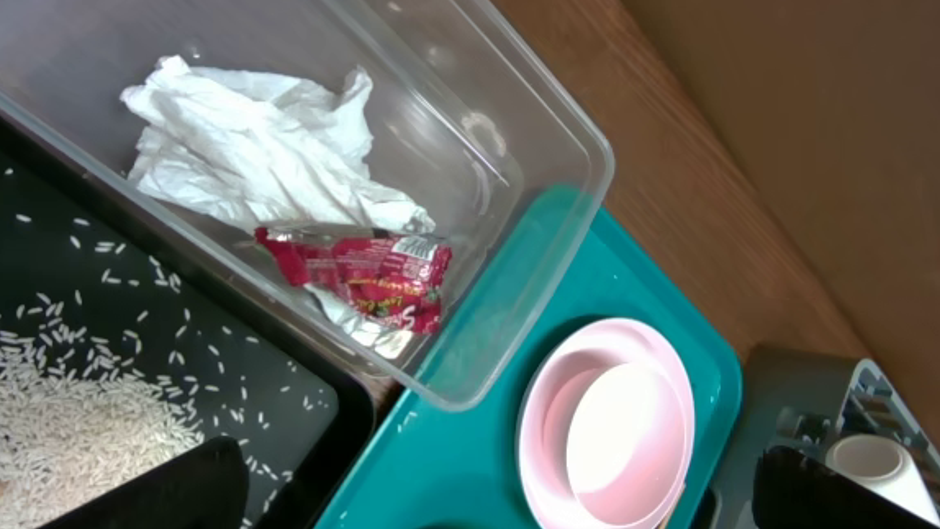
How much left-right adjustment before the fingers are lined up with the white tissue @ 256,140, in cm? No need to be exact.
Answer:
13 cm left
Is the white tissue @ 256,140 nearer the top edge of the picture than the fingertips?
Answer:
yes
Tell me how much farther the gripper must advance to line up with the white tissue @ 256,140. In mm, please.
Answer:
205 mm
